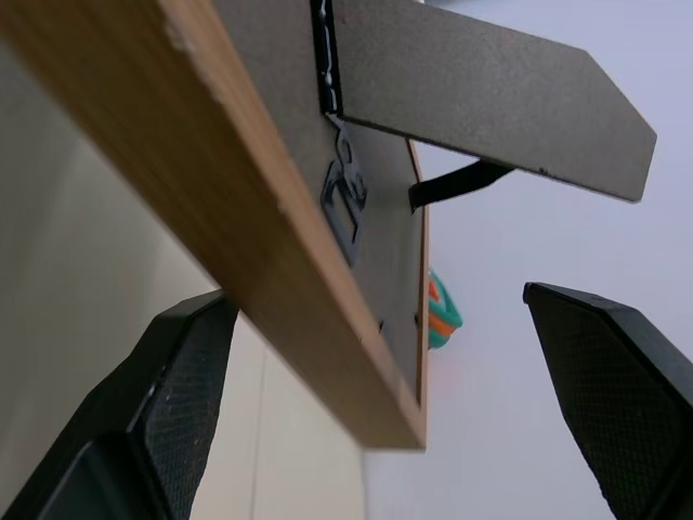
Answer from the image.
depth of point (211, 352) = 8 centimetres.
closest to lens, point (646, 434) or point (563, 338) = Point (646, 434).
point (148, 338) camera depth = 7 centimetres.
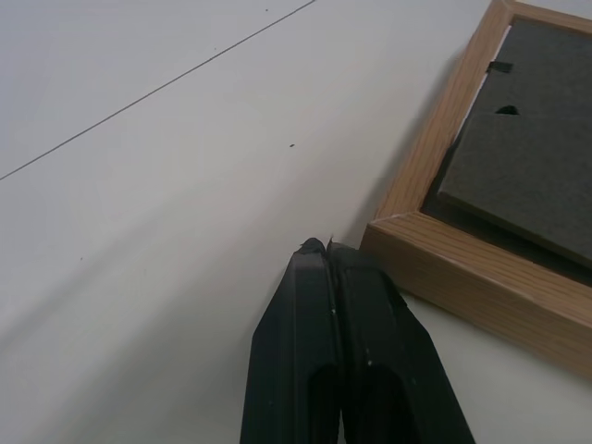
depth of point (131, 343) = 11 centimetres.
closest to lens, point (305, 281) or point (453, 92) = Point (305, 281).
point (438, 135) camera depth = 10 centimetres.
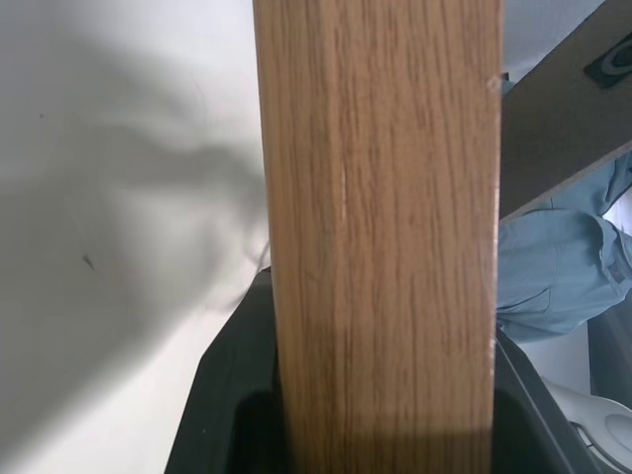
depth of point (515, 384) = 6 centimetres.
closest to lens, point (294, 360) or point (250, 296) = Point (294, 360).
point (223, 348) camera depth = 7 centimetres.
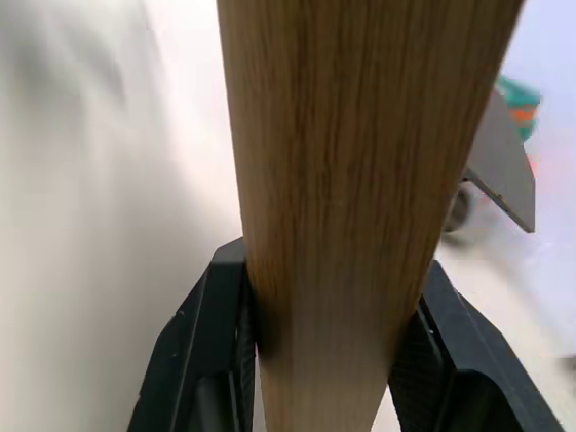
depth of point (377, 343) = 7 centimetres.
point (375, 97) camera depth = 5 centimetres.
